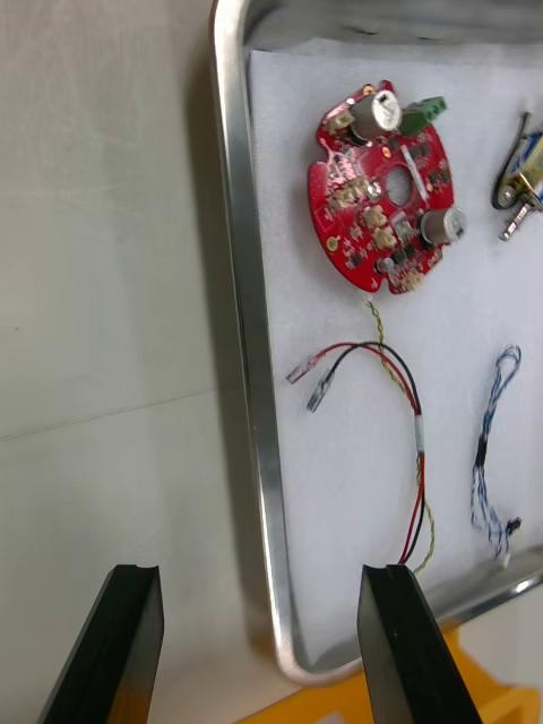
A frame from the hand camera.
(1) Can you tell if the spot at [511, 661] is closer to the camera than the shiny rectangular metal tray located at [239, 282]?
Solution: no
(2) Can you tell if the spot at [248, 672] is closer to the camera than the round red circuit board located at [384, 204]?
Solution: no
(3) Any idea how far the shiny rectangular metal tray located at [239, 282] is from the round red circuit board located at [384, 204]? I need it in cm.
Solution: approximately 9.0 cm
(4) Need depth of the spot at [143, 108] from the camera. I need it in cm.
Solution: approximately 17.6 cm
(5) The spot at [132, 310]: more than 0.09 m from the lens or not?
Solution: yes
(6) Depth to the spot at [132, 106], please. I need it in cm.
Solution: approximately 17.4 cm
